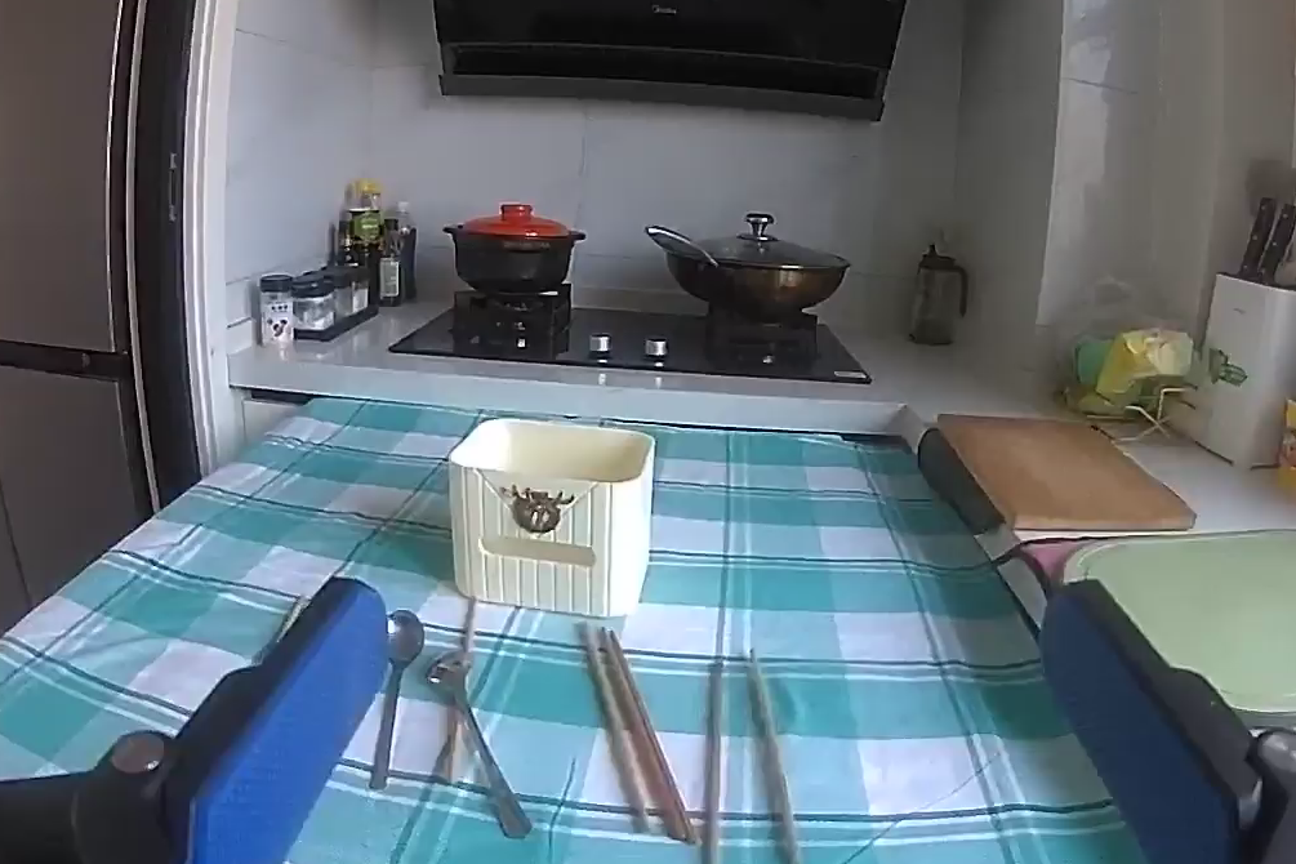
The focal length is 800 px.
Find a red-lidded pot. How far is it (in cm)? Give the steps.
Location: (515, 250)
Edge pixels: (455, 248), (573, 248)
Size in pixels = 573 − 455 = 118 px
Actual size ≈ 20.4 cm
Distance from the camera = focal length × actual size ÷ size in pixels = 800 × 20.4 ÷ 118 = 138.3 cm
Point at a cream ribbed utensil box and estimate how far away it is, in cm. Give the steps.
Location: (549, 506)
Edge pixels: (450, 508), (650, 525)
Size in pixels = √((650 − 450)² + (525 − 508)²) = 201 px
Actual size ≈ 16.5 cm
Distance from the camera = focal length × actual size ÷ size in pixels = 800 × 16.5 ÷ 201 = 65.7 cm
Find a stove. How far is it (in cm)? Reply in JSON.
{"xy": [485, 325], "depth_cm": 130.8}
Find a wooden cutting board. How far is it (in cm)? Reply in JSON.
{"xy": [1051, 477], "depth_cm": 79.0}
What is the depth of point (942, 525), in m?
0.84
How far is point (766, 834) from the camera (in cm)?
40.2
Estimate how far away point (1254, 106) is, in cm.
94.1
